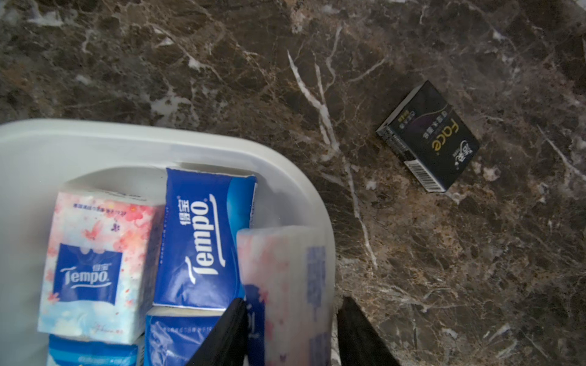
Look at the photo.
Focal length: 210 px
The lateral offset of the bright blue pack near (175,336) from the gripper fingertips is 0.06 m left.
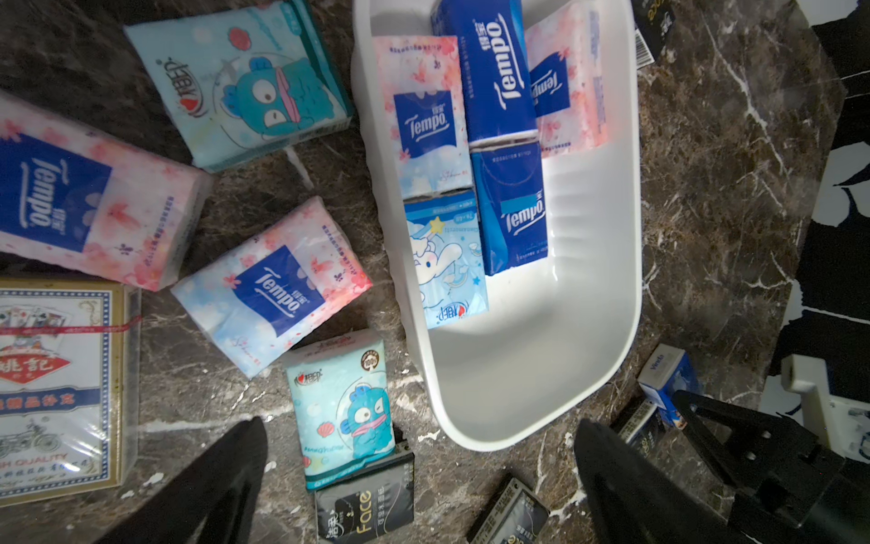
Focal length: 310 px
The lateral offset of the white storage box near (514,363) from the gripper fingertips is 0.07 m right.
